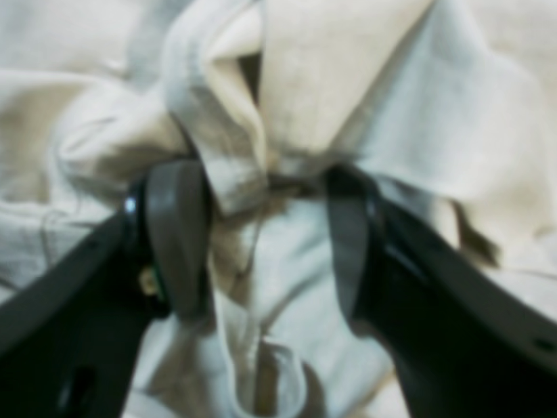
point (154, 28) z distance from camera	11.4 centimeters.
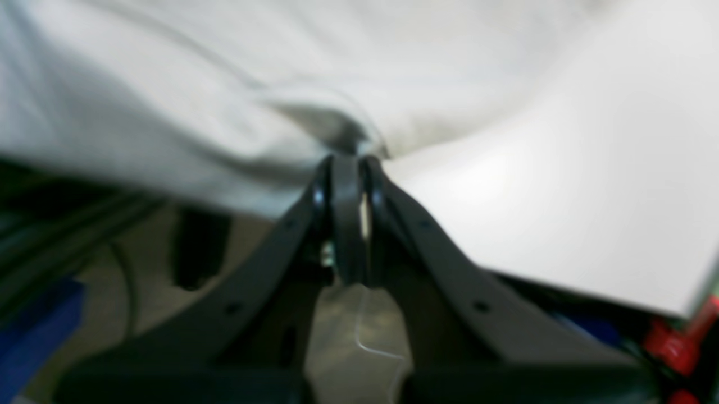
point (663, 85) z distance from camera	13.7 centimeters.
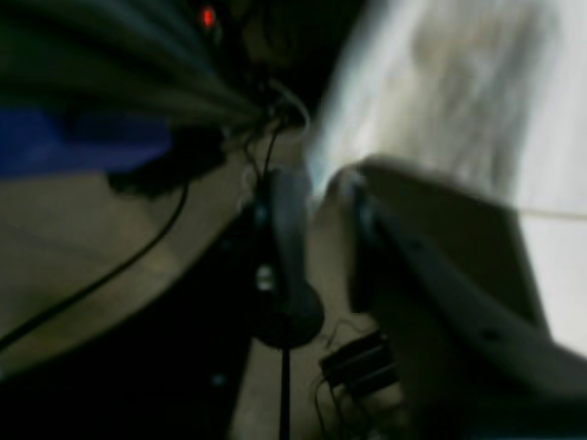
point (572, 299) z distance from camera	13.2 centimeters.
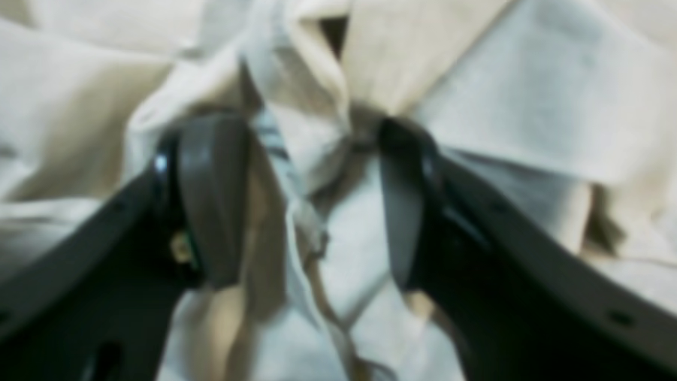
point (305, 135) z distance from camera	12.8 centimeters.
